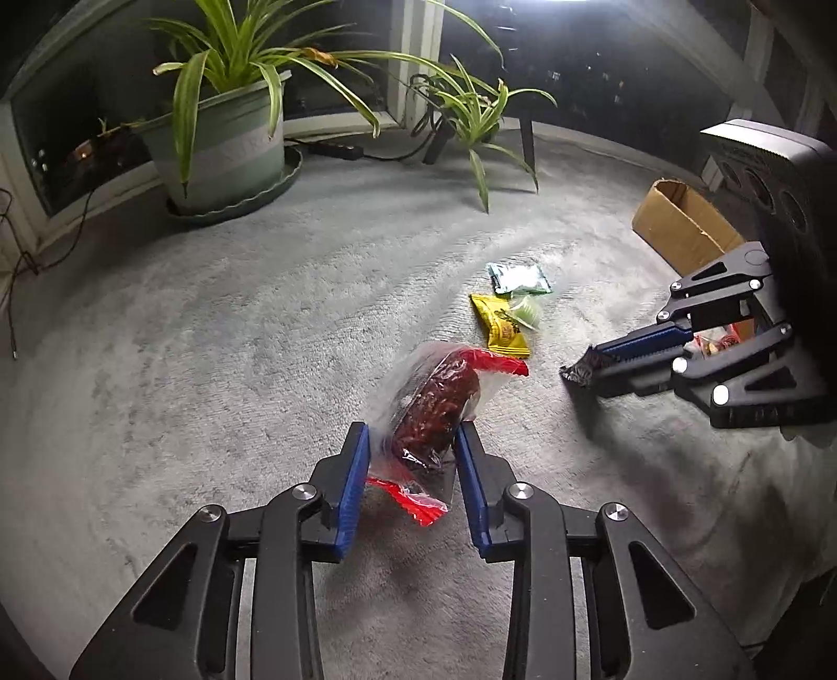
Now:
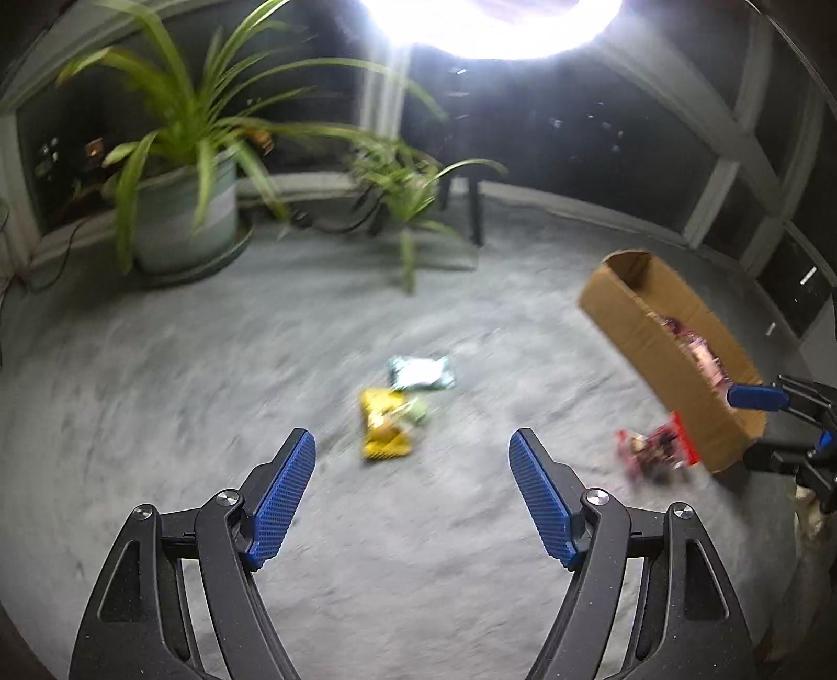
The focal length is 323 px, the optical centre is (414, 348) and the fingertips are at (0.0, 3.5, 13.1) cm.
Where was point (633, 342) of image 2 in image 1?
[688, 260]
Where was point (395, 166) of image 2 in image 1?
[459, 90]
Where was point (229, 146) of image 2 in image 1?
[285, 70]
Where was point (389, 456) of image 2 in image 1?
[513, 356]
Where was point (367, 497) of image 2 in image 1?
[500, 401]
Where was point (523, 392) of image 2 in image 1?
[611, 298]
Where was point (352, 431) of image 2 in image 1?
[470, 334]
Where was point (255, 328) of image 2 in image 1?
[331, 247]
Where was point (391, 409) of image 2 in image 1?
[503, 311]
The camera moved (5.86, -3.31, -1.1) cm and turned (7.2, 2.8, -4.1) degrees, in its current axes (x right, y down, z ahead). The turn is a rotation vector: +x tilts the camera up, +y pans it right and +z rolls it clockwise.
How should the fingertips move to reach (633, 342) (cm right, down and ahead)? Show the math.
Same point in image 1: (688, 260)
Lens distortion: too large to triangulate
Estimated depth: about 25.7 cm
Right of the camera: about 21.0 cm
Down from the camera: about -0.6 cm
Offset = (right, down, depth) - fingertips = (21.0, -0.6, 25.7) - (0.0, 3.5, 13.1) = (21.0, -4.1, 12.6) cm
Between the fingers? no
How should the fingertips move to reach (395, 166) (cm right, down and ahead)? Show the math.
Same point in image 1: (459, 90)
Lens distortion: too large to triangulate
Estimated depth: about 24.7 cm
Right of the camera: about -1.6 cm
Down from the camera: about -15.7 cm
Offset = (right, down, depth) - fingertips = (-1.6, -15.7, 24.7) - (0.0, 3.5, 13.1) = (-1.6, -19.2, 11.6) cm
Between the fingers? no
